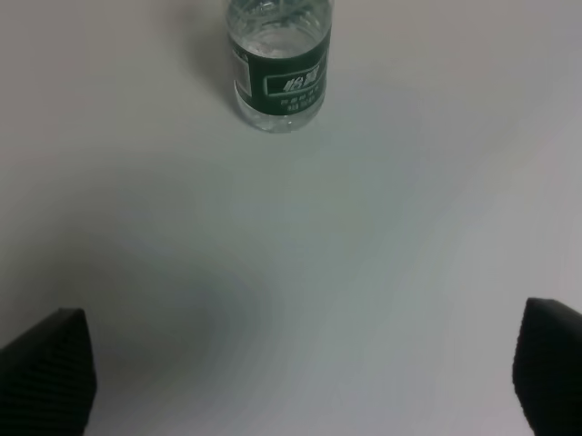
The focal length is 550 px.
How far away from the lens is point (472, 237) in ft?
1.080

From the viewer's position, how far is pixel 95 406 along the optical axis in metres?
0.287

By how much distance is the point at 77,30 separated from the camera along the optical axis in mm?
399

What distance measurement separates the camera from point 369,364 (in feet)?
0.969

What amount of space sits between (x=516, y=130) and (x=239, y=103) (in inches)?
7.22

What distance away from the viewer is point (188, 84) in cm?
38.2

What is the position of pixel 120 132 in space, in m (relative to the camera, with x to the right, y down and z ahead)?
(-0.111, -0.059, 0.362)

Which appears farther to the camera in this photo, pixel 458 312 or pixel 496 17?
pixel 496 17

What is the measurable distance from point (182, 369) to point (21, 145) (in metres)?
0.182

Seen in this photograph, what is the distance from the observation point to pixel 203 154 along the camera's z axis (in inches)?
14.05

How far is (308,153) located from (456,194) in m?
0.097

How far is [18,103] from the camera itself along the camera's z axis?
0.370 meters

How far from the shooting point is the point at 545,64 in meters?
0.389

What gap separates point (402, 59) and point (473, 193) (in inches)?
4.48

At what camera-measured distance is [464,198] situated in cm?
34.1

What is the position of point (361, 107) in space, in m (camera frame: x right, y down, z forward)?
(0.049, -0.077, 0.373)

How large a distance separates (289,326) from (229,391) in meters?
0.047

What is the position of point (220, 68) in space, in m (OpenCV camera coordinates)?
(-0.048, -0.108, 0.388)

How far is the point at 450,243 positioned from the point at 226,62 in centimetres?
19.9
